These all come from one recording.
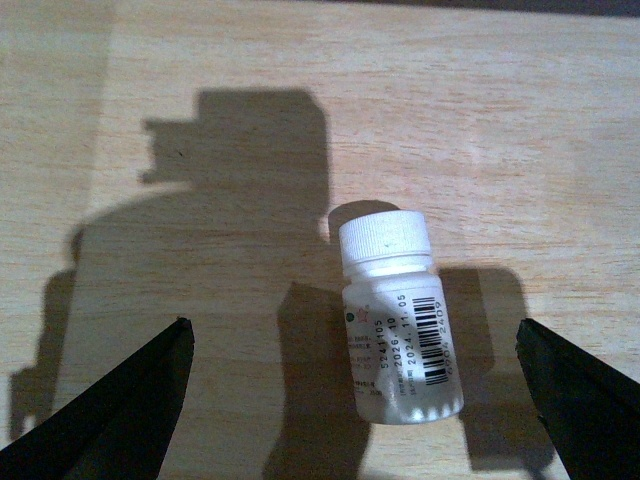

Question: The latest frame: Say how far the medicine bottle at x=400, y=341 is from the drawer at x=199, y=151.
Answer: 9.5 centimeters

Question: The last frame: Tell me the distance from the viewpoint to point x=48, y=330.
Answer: 12.9 centimeters

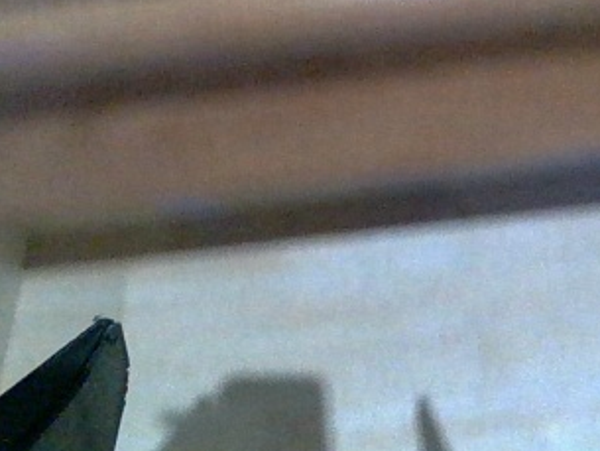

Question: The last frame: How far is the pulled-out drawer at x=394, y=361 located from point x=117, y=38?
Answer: 18.9 centimeters

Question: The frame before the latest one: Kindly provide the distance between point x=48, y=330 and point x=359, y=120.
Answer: 12.8 centimeters

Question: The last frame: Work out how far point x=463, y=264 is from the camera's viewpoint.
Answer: 35.0 centimeters

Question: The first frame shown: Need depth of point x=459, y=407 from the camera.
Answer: 10.6 centimeters

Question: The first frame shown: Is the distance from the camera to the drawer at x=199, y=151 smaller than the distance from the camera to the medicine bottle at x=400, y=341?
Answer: no

